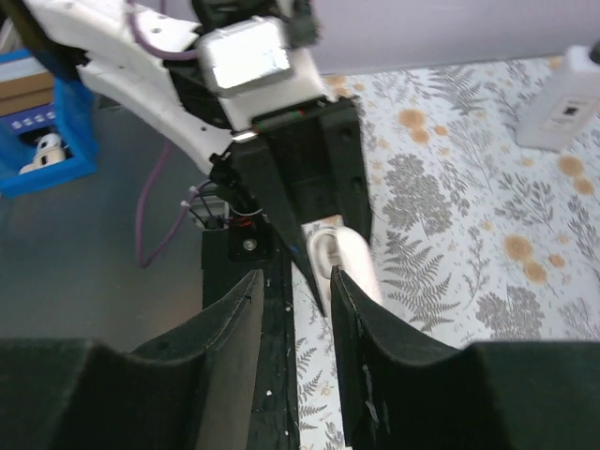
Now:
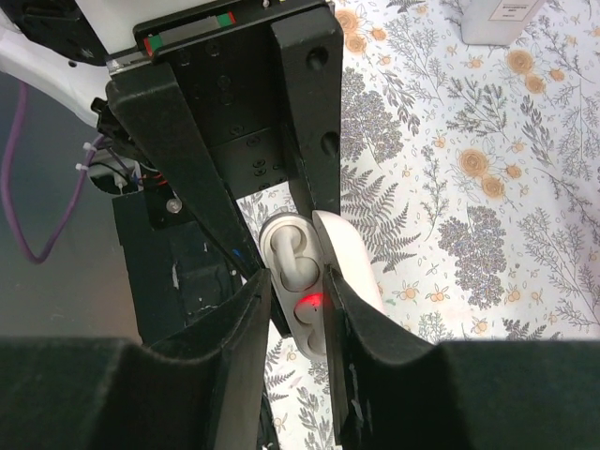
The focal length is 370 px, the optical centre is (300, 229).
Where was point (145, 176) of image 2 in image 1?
[232, 218]
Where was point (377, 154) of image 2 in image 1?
[428, 227]
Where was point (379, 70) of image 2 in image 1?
[437, 159]
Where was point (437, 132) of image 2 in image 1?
[485, 216]
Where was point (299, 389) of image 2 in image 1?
[328, 424]
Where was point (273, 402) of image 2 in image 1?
[302, 431]
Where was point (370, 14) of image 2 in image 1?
[435, 114]
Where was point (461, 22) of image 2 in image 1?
[516, 128]
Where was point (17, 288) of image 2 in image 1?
[117, 289]
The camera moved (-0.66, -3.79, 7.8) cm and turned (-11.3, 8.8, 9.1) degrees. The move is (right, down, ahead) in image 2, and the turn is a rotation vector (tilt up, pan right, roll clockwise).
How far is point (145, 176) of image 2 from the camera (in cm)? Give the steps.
Match in image 1: (232, 218)
Lens distortion: small
Corrected for the turn = (232, 218) rotated by (11.3, -8.8, -9.1) degrees = (162, 158)
Parallax in y = 158 - 176 = -18 px
Pixels from centre = 158 - 229 = -71 px
Depth = (focal length * move down - pixels from centre * move ahead) / parallax = (370 * (-3.79) - (-71) * 7.8) / (-18) = (-1402.3 - (-553.8)) / (-18) = -848.5 / (-18) = 47.1 cm
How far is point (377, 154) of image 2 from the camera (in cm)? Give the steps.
Match in image 1: (428, 227)
Lens distortion: small
Corrected for the turn = (428, 227) rotated by (11.3, -8.8, -9.1) degrees = (362, 139)
Parallax in x = 362 - 377 = -15 px
Pixels from centre = 362 - 300 = 62 px
Depth = (focal length * move right - pixels from centre * move ahead) / parallax = (370 * (-0.66) - 62 * 7.8) / (-15) = (-244.2 - 483.6) / (-15) = -727.8 / (-15) = 48.5 cm
